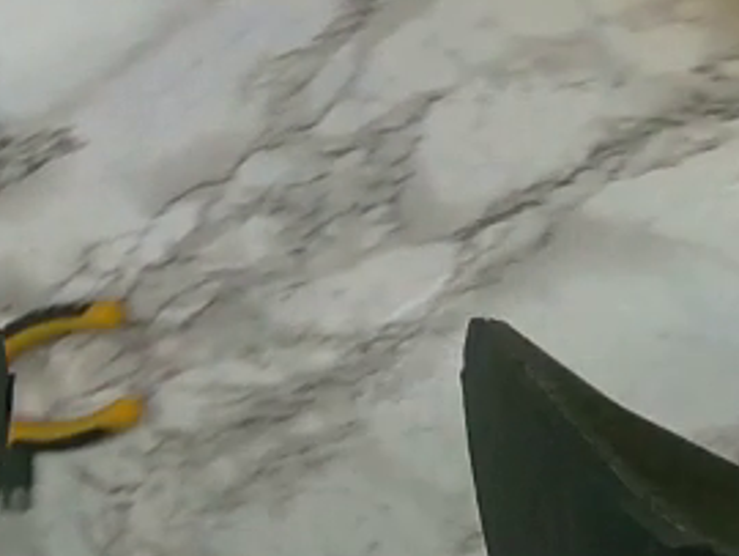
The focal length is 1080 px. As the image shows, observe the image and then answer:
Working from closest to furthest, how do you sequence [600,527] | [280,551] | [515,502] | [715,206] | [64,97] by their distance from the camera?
[600,527] < [515,502] < [715,206] < [280,551] < [64,97]

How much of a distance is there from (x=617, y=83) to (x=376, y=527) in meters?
0.179

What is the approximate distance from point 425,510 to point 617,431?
0.297 meters

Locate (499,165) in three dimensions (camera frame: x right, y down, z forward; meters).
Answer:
(0.046, -0.040, 0.386)

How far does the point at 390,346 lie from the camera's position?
1.305 ft

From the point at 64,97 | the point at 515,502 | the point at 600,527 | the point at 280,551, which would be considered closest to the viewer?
the point at 600,527

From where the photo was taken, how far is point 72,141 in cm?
43.9

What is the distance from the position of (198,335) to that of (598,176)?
6.40 inches

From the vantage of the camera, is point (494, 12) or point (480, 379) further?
point (494, 12)

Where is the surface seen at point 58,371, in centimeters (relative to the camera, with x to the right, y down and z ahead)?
(-12.9, 3.8, 43.9)

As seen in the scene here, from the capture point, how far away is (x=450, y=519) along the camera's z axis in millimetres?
391

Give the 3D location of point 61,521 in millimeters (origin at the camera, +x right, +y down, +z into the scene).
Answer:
(-127, 100, 438)

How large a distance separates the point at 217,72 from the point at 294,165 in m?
0.050

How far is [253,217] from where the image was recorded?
41.4 centimetres

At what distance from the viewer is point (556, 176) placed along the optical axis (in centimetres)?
38.1

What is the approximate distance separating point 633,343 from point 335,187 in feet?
0.394

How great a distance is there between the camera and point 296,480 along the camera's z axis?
0.408 meters

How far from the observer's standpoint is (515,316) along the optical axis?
0.385m

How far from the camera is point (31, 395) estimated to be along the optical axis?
442 millimetres

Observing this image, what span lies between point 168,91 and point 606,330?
19.2cm

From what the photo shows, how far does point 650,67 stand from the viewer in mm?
372

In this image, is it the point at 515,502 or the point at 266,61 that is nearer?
the point at 515,502
